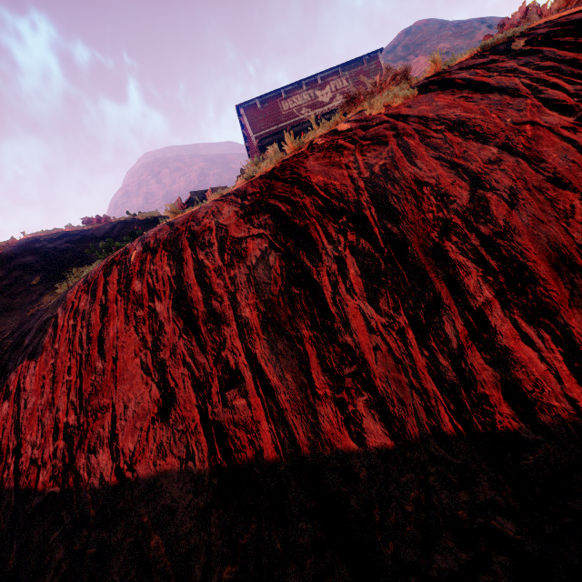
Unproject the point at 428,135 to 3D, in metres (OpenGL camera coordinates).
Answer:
(1.57, 1.78, -3.32)

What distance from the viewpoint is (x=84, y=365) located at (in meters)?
3.86

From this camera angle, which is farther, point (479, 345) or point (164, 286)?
point (164, 286)

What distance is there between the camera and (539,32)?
13.4ft

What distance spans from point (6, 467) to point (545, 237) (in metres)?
6.98

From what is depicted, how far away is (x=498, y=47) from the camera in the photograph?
434 centimetres

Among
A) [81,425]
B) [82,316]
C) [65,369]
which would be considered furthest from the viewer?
[82,316]

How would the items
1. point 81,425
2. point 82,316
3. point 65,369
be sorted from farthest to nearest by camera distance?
point 82,316 → point 65,369 → point 81,425

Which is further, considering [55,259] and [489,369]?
[55,259]

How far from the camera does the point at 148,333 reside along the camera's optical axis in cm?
348

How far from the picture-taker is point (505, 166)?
9.18ft

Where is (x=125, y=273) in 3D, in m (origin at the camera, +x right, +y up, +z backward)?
(-2.38, 0.25, -4.18)

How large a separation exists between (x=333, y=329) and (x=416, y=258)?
1045mm

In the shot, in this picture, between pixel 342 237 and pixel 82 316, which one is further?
pixel 82 316

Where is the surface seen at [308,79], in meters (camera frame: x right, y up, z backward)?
(1.18, 14.05, -19.34)

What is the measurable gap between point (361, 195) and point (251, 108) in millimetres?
19902

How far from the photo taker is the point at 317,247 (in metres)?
3.12

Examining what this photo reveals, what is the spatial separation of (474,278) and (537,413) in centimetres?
115

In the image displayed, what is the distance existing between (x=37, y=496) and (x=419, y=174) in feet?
18.4

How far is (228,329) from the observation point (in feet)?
10.1

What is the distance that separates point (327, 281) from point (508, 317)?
159cm

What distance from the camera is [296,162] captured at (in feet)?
13.8

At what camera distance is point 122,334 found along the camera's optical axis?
369cm
